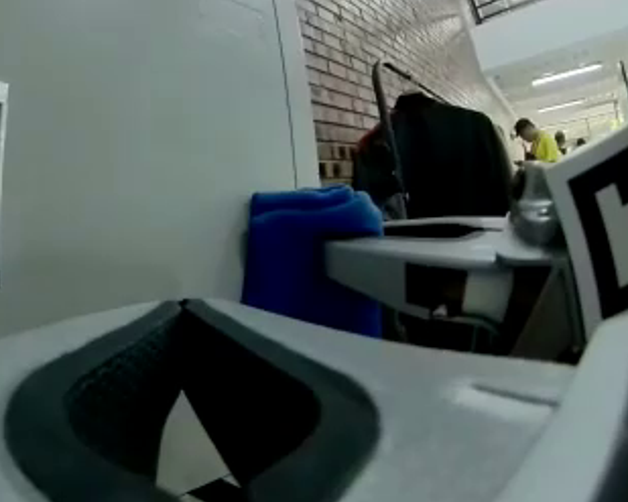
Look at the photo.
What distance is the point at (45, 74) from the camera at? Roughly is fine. 9 cm
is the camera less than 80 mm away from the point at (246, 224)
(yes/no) no
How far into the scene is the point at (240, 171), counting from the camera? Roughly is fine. 20 cm
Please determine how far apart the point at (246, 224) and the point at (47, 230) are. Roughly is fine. 13 cm
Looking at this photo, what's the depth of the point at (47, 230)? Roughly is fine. 11 cm
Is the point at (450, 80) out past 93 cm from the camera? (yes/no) yes
